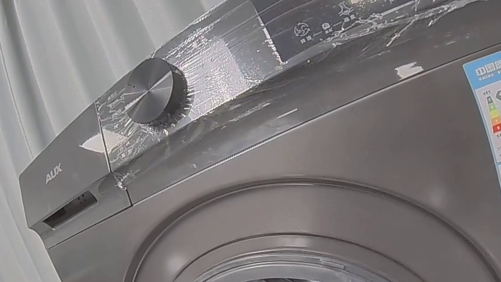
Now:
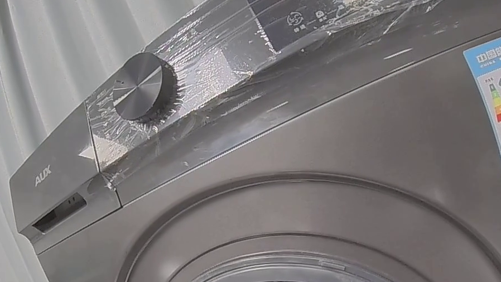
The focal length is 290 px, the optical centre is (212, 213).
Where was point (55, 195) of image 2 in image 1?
[66, 192]
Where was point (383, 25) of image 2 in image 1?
[386, 38]
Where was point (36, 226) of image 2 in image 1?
[46, 222]
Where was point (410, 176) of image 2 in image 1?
[408, 183]
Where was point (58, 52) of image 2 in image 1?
[63, 46]
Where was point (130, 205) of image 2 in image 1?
[140, 203]
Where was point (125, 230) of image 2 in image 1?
[135, 227]
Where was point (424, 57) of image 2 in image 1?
[425, 70]
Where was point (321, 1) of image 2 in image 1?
[327, 13]
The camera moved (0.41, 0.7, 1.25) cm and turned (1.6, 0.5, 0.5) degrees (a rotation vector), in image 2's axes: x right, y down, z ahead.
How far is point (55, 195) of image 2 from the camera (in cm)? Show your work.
In image 1: (66, 192)
Lens distortion: too large to triangulate
Estimated depth ≈ 30.9 cm
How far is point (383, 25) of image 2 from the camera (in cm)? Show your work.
In image 1: (386, 38)
Lens distortion: too large to triangulate
Estimated depth ≈ 14.9 cm
